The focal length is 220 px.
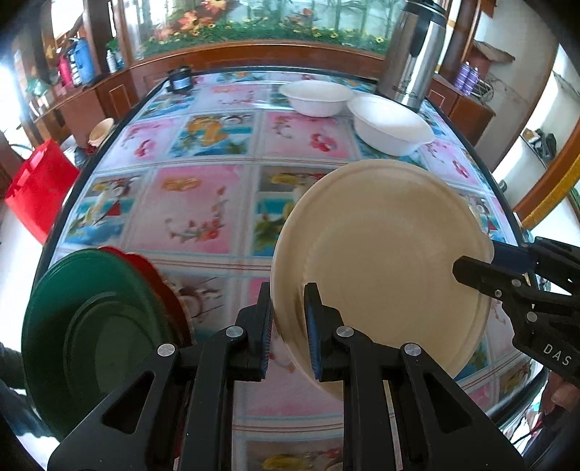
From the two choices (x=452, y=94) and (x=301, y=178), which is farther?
(x=452, y=94)

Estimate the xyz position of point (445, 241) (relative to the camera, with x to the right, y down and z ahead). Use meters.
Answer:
(0.112, 0.002, 0.130)

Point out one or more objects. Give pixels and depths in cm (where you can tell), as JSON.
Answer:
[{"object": "beige paper plate", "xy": [384, 261], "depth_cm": 14.0}, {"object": "small dark jar", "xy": [179, 82], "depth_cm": 37.8}, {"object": "steel thermos", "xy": [413, 54]}, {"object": "table", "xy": [196, 203], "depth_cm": 23.9}, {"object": "red bin", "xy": [33, 192]}, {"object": "green plate", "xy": [94, 333]}]

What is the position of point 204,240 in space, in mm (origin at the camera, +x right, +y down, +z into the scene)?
(-84, 2, 217)

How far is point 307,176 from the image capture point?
268 mm

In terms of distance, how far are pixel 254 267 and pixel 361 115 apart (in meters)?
0.30

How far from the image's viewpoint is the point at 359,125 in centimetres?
28.6

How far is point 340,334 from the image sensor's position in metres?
0.08

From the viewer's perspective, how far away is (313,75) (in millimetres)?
463

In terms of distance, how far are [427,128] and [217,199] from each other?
0.34 metres

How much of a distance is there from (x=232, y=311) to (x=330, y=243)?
0.11m

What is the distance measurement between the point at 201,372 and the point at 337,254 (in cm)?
10.2

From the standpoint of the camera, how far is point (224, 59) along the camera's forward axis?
87.3 cm

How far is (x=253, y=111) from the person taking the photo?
347mm

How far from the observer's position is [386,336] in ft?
0.42

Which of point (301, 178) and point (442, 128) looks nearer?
point (301, 178)

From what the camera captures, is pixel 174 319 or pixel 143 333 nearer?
pixel 174 319

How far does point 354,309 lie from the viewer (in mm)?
131
